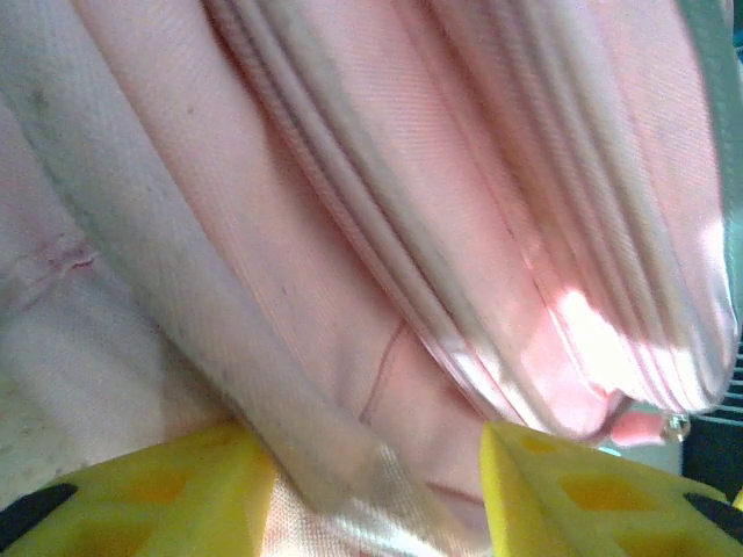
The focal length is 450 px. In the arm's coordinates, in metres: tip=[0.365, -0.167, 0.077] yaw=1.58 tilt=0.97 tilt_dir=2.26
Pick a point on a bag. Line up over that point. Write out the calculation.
Bag: at (409, 223)
Spot straight below the gripper: (377, 443)
Offset right in the picture ≈ -0.004 m
Offset up in the picture ≈ 0.044 m
Picture right, in the arm's axes = (cos(yaw), sin(yaw)) = (cos(1.58), sin(1.58)) = (-0.009, 1.000)
Picture up, in the arm's axes = (-sin(yaw), cos(yaw)) = (-1.000, -0.009)
Move = offset right × picture right + offset up × picture up = -0.004 × (-0.009, 1.000) + 0.044 × (-1.000, -0.009) = (-0.044, -0.004) m
New position = tip + move = (0.365, -0.167) + (-0.044, -0.004) = (0.321, -0.171) m
Length of the move = √((-0.044)² + (-0.004)²) = 0.044 m
Lined up already (within 0.02 m)? 0.044 ≥ 0.02, so no
